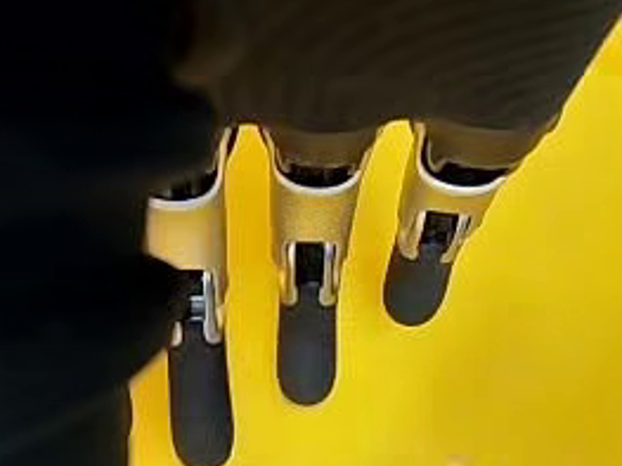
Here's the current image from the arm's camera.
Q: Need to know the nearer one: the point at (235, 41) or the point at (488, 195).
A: point at (235, 41)
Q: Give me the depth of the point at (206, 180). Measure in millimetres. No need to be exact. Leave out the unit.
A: 123
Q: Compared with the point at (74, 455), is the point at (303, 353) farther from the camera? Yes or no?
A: Yes.
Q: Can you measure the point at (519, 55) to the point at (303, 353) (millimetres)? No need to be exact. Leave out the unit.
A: 98
